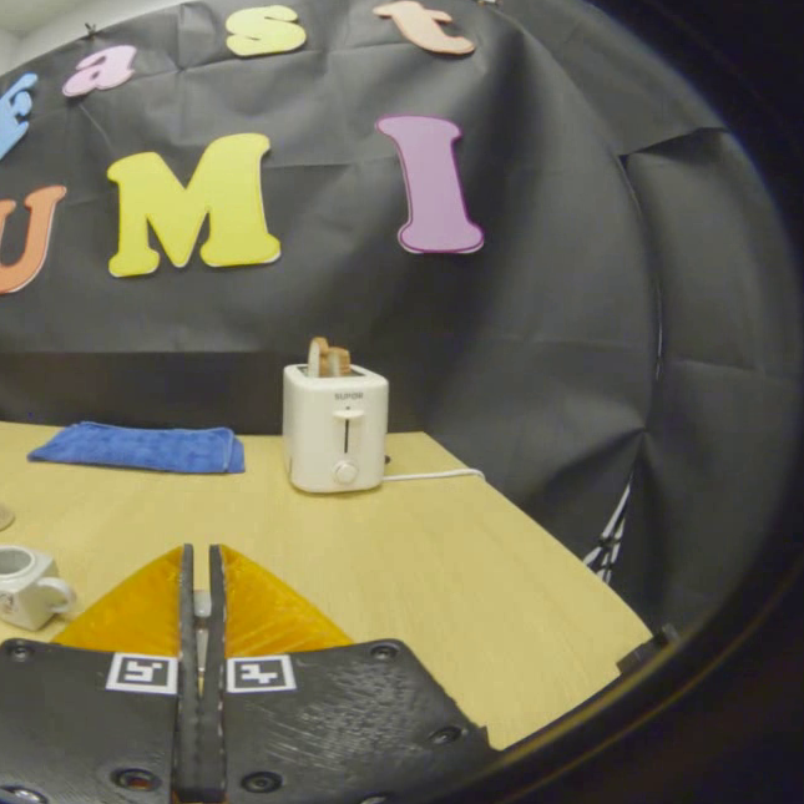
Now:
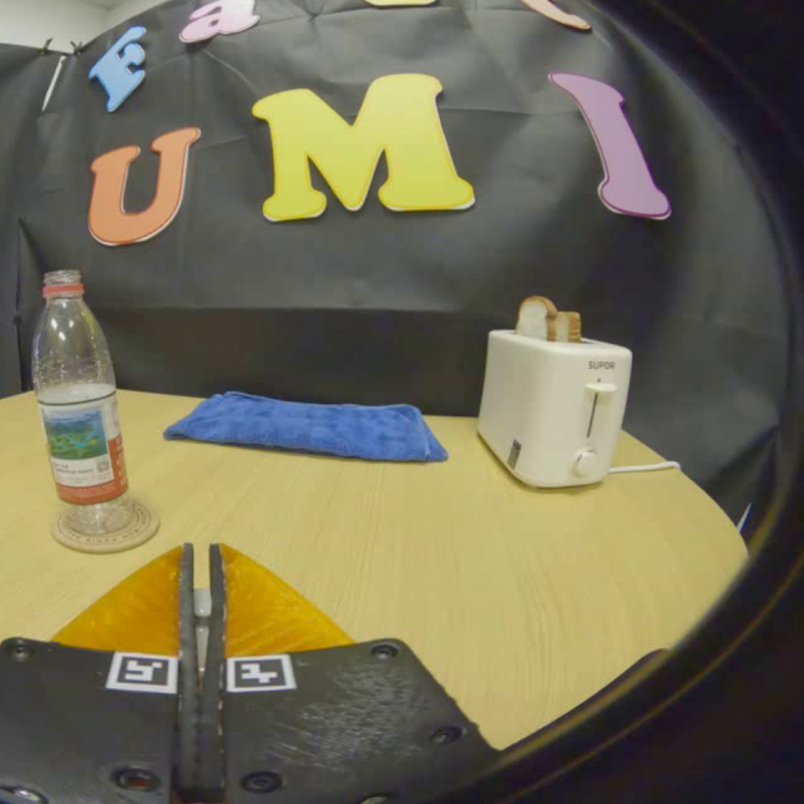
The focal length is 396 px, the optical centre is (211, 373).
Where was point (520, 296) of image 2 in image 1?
[310, 335]
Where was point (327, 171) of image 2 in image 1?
[161, 231]
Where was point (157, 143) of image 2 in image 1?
[30, 199]
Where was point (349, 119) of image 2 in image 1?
[184, 182]
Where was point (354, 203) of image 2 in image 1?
[181, 261]
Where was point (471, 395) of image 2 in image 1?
[277, 418]
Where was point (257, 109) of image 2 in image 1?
[111, 171]
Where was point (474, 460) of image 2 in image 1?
[271, 471]
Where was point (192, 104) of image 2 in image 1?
[64, 159]
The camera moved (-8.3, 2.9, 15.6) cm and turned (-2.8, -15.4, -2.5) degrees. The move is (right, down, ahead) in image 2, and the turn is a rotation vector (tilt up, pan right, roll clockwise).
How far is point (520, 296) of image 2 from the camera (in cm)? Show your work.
In image 1: (310, 335)
Lens distortion: too large to triangulate
Depth ≈ 43.2 cm
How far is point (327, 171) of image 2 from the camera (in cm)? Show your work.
In image 1: (161, 231)
Lens distortion: too large to triangulate
Depth ≈ 57.0 cm
